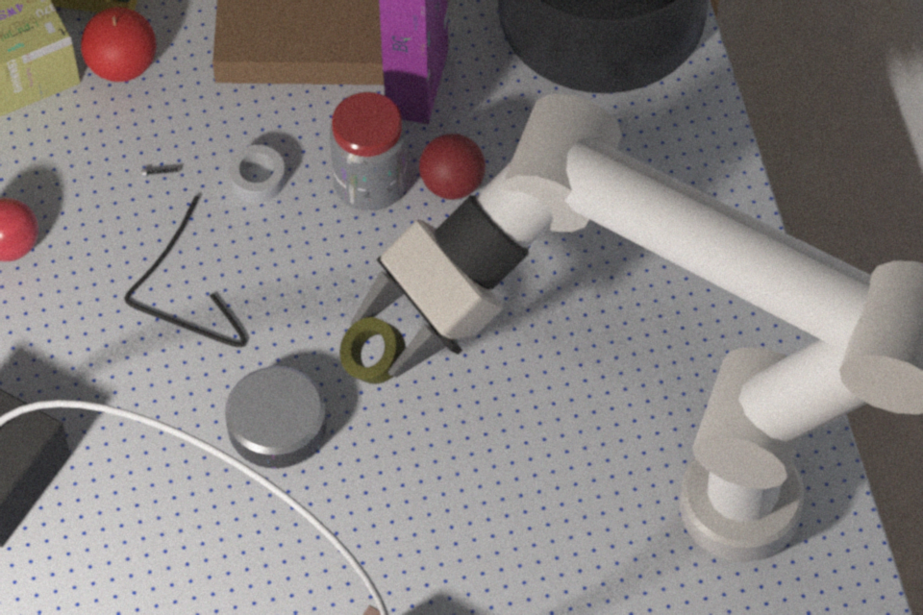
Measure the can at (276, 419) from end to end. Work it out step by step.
True size ≈ 8.8 cm
Edges: (269, 367), (283, 467)
Apparent size = sqrt((283 - 269)^2 + (467 - 367)^2) = 101 px
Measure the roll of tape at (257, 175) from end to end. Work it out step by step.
True size ≈ 5.3 cm
Edges: (257, 145), (257, 202)
Apparent size = 202 - 145 = 57 px
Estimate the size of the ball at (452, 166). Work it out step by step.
True size ≈ 5.8 cm
Edges: (419, 166), (485, 166)
Apparent size = 485 - 419 = 66 px
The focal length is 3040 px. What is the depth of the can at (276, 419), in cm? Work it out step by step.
Depth = focal length * true size / apparent size = 3040 * 8.8 / 101 = 264.9 cm
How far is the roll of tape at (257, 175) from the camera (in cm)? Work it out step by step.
Depth = focal length * true size / apparent size = 3040 * 5.3 / 57 = 282.7 cm
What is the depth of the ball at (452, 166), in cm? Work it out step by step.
Depth = focal length * true size / apparent size = 3040 * 5.8 / 66 = 267.2 cm
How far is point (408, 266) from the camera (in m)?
2.527
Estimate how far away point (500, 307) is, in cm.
252.2
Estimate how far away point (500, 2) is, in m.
2.782
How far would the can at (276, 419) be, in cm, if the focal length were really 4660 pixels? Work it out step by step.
Depth = focal length * true size / apparent size = 4660 * 8.8 / 101 = 406.0 cm
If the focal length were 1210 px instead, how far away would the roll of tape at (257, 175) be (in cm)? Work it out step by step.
Depth = focal length * true size / apparent size = 1210 * 5.3 / 57 = 112.5 cm
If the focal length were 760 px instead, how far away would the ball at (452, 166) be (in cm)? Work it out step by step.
Depth = focal length * true size / apparent size = 760 * 5.8 / 66 = 66.8 cm
